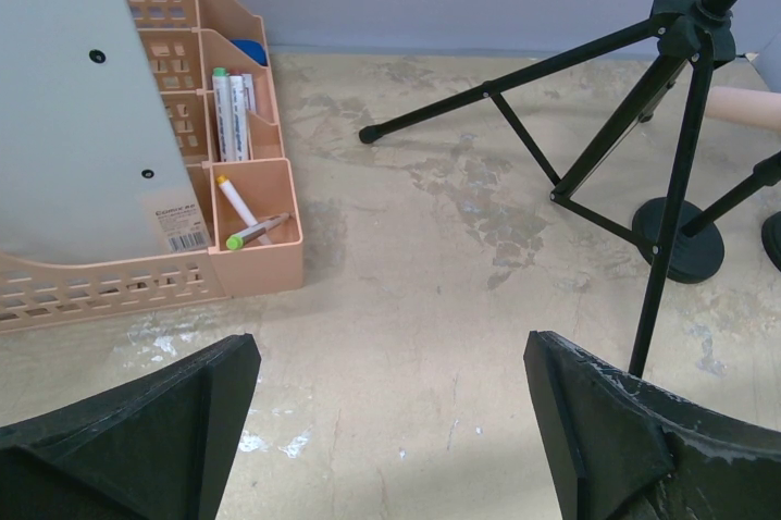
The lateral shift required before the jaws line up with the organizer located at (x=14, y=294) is 278mm to the left.
